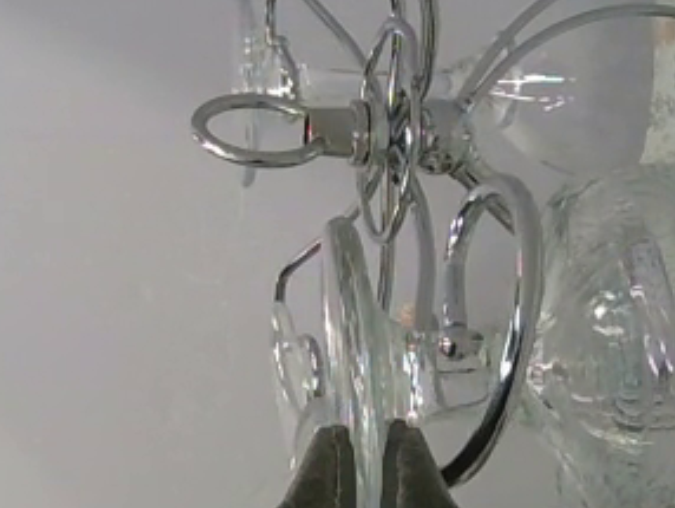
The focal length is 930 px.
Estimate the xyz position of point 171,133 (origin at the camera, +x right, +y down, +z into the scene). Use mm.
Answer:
(-131, -94, 752)

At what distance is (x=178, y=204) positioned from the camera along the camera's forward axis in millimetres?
765

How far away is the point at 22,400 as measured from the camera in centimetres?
77.9

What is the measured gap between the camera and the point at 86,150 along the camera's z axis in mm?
745

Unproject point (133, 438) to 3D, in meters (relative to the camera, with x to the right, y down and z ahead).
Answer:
(-0.176, 0.160, 0.801)

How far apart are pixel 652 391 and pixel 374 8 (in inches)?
25.74

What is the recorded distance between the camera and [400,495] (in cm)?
10.7

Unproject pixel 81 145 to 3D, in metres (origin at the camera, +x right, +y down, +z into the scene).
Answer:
(-0.200, -0.084, 0.744)

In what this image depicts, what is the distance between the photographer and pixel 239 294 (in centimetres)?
78.9

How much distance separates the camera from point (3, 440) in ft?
2.571

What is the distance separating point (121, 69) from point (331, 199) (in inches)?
7.65

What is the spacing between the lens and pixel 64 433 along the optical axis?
791 mm

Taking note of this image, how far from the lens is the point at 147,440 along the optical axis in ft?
2.637

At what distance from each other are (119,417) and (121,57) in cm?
29.7

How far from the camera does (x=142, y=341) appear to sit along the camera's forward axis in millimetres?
785
